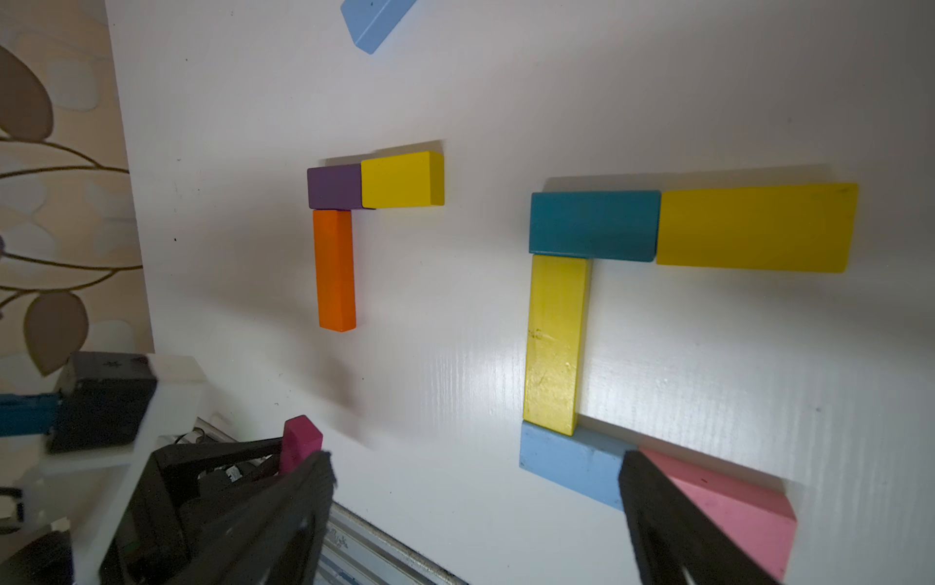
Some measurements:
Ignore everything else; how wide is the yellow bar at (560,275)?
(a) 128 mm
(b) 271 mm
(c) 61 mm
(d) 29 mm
d
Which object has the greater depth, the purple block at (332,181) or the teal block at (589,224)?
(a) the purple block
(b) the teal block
a
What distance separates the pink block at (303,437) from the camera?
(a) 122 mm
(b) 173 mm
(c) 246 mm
c
